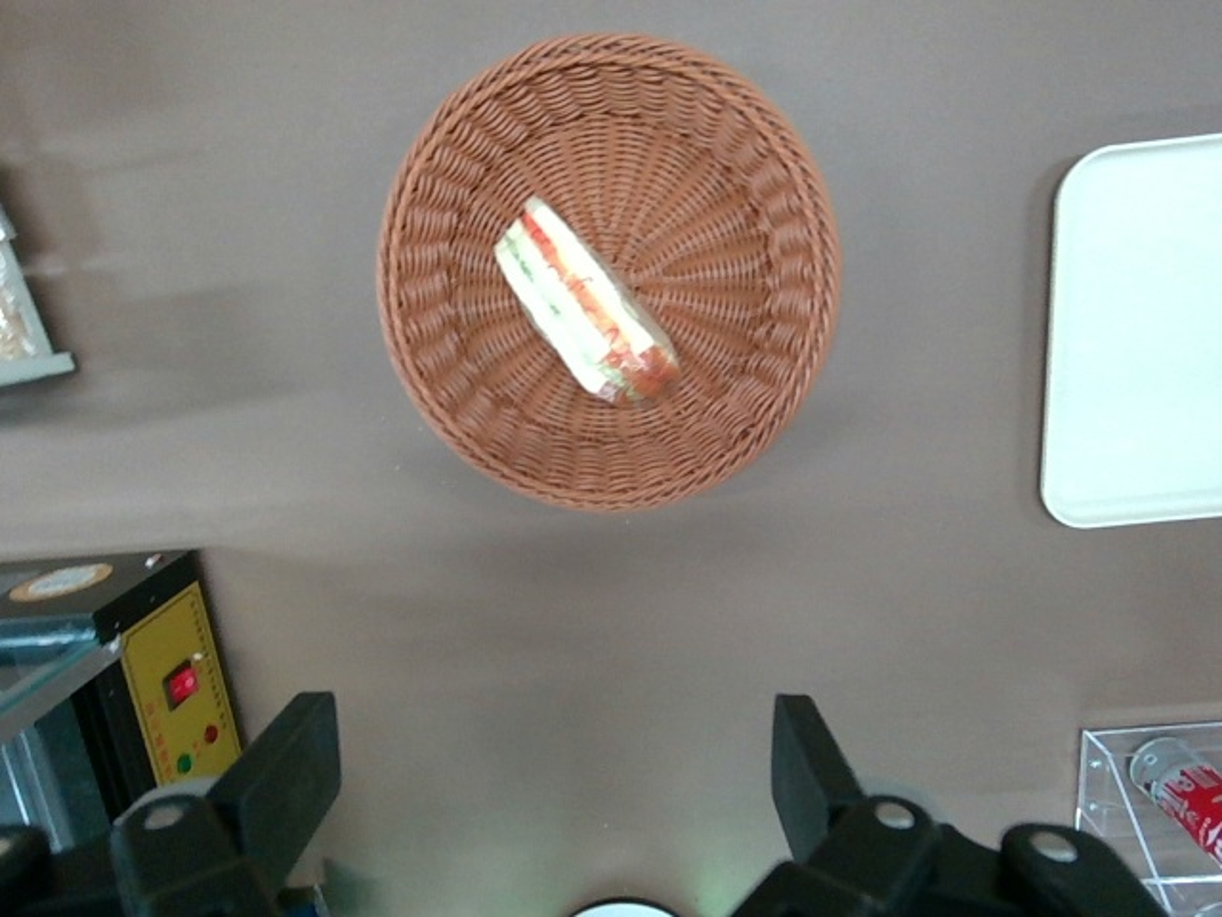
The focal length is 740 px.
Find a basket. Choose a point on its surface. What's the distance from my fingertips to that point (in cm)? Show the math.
Where the fingertips would meet: at (561, 705), depth ~ 16.3 cm
Basket: at (663, 157), depth ~ 48.5 cm
Forward = object depth - fingertip depth = 48.5 - 16.3 = 32.2 cm
Right of the fingertips ~ 4.3 cm
Down from the fingertips ~ -25.6 cm
Distance = sqrt(forward**2 + right**2 + down**2) = sqrt(32.2**2 + 4.3**2 + (-25.6)**2) = 41.4 cm
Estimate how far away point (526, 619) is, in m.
0.59
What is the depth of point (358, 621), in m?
0.60
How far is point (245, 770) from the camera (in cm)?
11.8
